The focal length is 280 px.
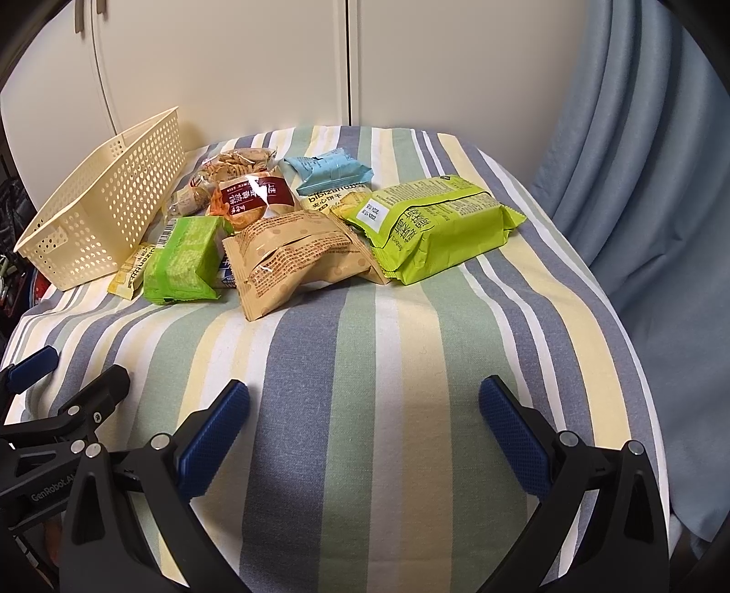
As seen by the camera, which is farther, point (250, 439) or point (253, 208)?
point (253, 208)

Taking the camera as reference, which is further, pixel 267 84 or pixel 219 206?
pixel 267 84

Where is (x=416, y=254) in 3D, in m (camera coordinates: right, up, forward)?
(0.035, 0.031, 0.186)

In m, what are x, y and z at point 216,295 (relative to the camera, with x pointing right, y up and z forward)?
(-0.102, 0.004, 0.176)

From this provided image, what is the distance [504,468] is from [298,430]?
0.278ft

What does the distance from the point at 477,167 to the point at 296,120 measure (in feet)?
0.96

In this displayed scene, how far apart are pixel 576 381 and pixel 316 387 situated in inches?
4.95

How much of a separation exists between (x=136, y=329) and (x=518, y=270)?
0.27m

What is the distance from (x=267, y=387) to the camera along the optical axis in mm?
114

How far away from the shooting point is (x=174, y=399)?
0.11m

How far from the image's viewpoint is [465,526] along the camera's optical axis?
2.94 inches

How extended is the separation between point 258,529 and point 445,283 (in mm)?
177

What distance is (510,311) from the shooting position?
0.459 ft

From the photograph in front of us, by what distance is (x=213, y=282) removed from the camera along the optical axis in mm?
179

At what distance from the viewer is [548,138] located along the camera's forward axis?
16.17 inches

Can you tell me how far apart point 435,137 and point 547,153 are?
19.9 cm

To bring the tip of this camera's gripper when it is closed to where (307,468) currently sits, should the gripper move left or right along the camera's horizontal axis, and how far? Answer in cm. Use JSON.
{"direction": "left", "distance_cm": 2.3}

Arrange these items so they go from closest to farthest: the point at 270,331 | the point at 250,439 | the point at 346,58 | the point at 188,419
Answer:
the point at 188,419 < the point at 250,439 < the point at 270,331 < the point at 346,58

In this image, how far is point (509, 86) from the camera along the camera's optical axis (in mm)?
335

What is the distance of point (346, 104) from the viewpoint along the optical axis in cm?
37.3

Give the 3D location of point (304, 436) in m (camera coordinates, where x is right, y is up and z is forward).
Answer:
(-0.024, -0.053, 0.100)

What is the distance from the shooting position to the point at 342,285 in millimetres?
191

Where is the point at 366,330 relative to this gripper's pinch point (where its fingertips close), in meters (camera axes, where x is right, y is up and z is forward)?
(0.000, 0.023, 0.004)

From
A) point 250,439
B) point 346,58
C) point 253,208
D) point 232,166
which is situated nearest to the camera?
point 250,439

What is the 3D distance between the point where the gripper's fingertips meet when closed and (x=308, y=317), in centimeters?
4.4

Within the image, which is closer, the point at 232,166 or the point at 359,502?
the point at 359,502

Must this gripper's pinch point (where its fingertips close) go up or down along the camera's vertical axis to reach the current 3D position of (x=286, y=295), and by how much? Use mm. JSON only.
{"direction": "up", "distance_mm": 40}
